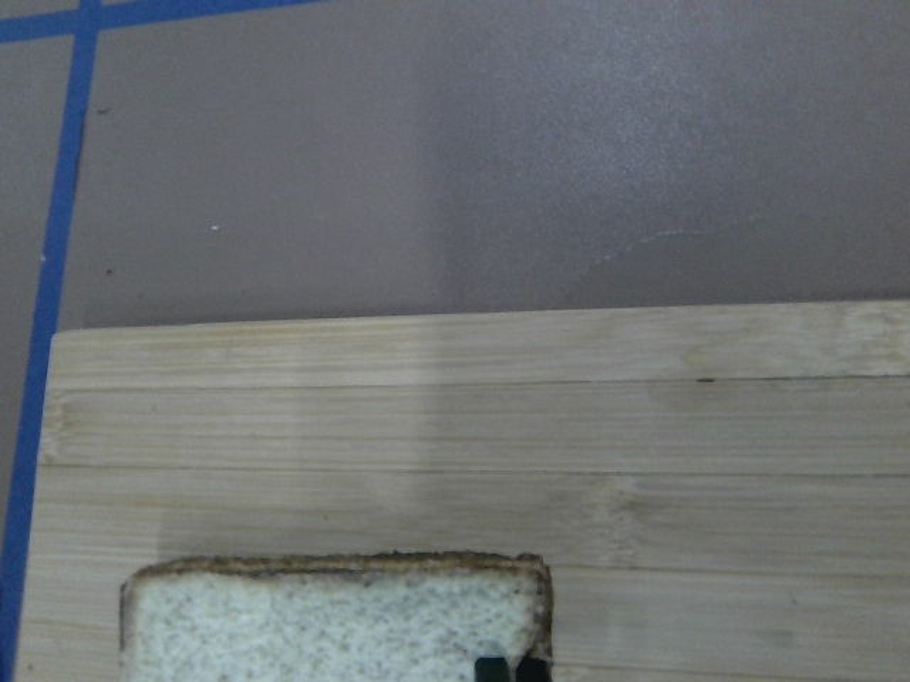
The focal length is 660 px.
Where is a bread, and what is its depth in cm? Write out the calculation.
Position in the image: (384, 617)
Endpoints: (121, 617), (550, 617)
Size in the image = 550 - 121 = 429 px
Physical size ~ 10.0 cm
Distance from the camera = focal length * physical size / size in the image = 660 * 10.0 / 429 = 15.4 cm
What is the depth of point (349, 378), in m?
0.185
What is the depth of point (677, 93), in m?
0.198
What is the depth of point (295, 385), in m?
0.187
